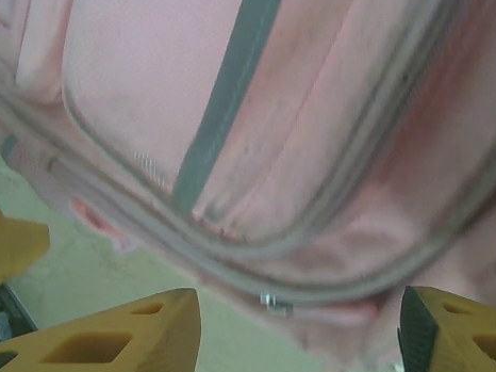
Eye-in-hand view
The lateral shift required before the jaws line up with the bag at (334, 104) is 0.3 inches right.
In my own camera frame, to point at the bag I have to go up.
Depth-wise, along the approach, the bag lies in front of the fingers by 1.5 inches.
